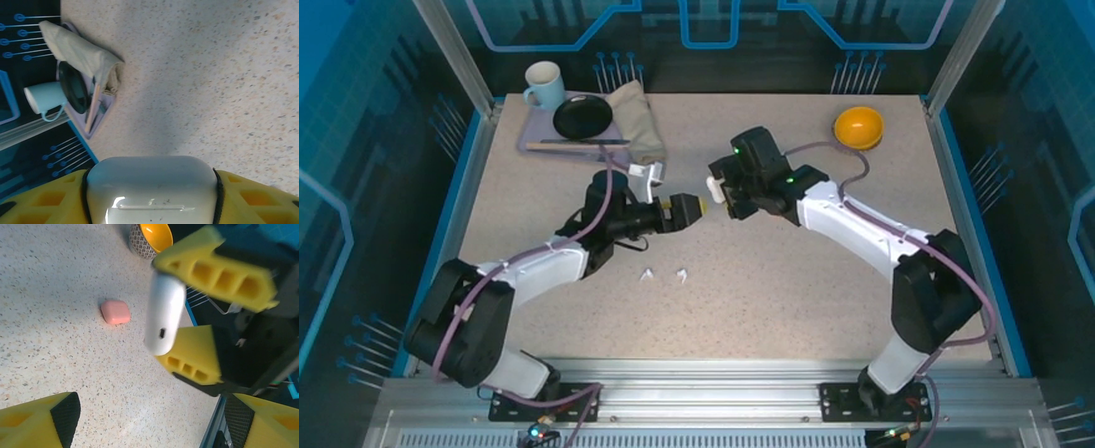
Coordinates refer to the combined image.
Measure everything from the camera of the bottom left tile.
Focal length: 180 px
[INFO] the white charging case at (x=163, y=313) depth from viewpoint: 104mm
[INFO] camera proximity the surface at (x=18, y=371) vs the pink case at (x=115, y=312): The surface at (x=18, y=371)
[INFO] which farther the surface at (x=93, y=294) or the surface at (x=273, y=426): The surface at (x=93, y=294)
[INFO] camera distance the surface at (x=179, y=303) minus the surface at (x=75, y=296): -180mm
